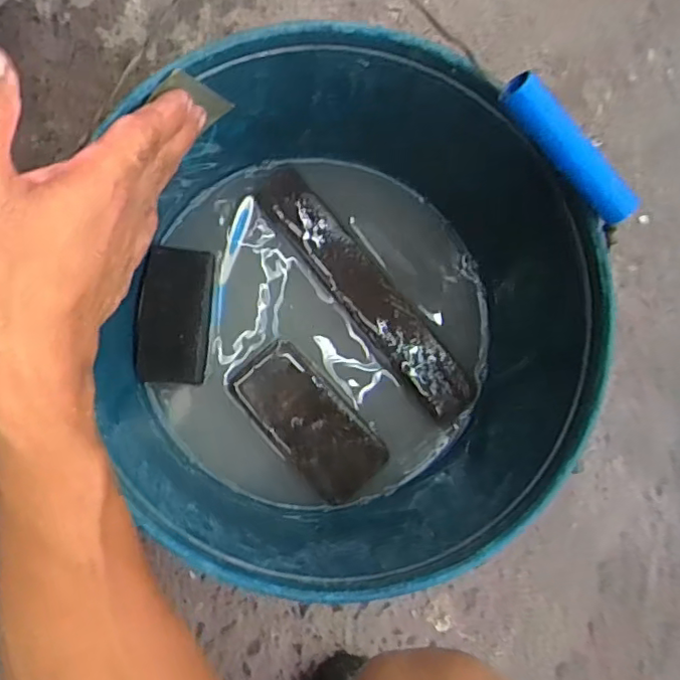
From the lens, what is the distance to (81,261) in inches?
10.31

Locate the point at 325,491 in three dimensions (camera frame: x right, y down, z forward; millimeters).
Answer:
(-11, 114, 464)

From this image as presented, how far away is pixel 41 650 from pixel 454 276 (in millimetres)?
379

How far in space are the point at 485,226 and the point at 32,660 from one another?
0.37 meters

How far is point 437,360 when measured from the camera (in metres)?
0.47

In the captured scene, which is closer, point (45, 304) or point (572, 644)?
point (45, 304)

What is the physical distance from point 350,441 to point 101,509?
23.2 cm

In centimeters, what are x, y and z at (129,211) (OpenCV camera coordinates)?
(-10.0, -6.1, 29.2)

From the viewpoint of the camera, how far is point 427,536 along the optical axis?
364 millimetres

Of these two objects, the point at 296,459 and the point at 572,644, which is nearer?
the point at 296,459

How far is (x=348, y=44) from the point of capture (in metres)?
0.35

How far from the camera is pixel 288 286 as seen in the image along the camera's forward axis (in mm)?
488

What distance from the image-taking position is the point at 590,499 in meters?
0.68

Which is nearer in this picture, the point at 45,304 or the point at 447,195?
the point at 45,304

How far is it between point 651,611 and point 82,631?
0.64 meters

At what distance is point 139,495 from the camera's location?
0.32 m

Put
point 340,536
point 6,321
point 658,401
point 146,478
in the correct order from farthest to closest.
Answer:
point 658,401 > point 340,536 > point 146,478 > point 6,321

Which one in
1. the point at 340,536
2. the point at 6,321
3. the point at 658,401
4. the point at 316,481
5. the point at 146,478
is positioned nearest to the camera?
the point at 6,321

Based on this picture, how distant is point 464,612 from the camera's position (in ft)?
2.11

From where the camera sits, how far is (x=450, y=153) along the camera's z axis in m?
0.43

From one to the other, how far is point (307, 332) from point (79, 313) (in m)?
0.24

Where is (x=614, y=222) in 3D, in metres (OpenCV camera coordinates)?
(0.153, -0.065, 0.343)

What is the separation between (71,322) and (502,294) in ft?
0.99
